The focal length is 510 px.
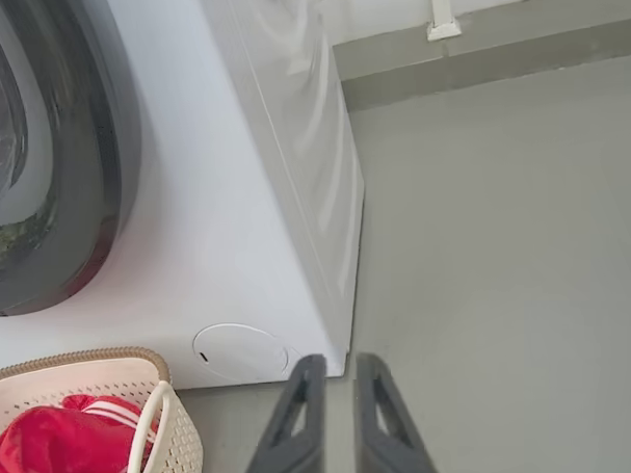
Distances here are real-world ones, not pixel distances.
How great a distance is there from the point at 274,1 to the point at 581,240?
45.0 cm

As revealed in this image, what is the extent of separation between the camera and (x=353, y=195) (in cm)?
69.9

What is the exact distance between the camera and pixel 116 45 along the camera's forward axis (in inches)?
13.36

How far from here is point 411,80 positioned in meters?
0.992

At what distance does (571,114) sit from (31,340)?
875 mm

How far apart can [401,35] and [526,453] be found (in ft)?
2.979

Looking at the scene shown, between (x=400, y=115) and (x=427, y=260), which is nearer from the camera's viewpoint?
(x=427, y=260)

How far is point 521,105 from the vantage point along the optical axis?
0.924 m

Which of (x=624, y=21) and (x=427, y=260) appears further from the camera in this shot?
(x=624, y=21)

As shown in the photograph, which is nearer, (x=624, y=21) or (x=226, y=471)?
(x=226, y=471)

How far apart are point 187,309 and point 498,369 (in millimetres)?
321

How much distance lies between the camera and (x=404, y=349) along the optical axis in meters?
0.559

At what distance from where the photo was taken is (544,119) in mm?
870

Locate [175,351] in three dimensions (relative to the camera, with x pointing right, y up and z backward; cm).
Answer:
(-14.9, -12.6, -53.7)

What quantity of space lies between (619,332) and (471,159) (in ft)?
1.314

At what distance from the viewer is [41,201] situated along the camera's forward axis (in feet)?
1.322

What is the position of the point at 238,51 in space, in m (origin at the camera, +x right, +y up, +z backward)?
(-0.053, 0.130, -0.371)

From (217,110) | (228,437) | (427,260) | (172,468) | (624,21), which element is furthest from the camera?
(624,21)

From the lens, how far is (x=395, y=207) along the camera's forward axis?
2.546ft

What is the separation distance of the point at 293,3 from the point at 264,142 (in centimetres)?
20.4

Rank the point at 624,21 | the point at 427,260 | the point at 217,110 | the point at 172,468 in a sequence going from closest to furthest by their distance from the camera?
the point at 217,110 → the point at 172,468 → the point at 427,260 → the point at 624,21

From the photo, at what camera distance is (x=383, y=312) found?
2.012ft

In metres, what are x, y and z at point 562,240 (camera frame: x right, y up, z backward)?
(0.313, -0.006, -0.627)
